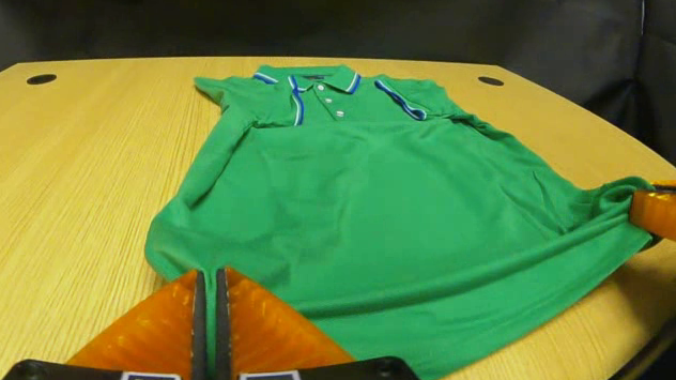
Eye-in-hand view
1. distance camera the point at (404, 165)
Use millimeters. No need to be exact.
317 mm
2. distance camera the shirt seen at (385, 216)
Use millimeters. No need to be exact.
258 mm
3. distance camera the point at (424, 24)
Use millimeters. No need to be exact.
644 mm
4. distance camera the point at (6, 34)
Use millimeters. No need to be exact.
392 mm
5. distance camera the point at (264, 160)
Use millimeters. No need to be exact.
291 mm
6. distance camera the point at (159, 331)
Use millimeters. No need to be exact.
97 mm
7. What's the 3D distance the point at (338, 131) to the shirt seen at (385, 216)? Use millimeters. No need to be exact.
132 mm
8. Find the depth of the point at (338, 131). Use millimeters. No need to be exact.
348 mm
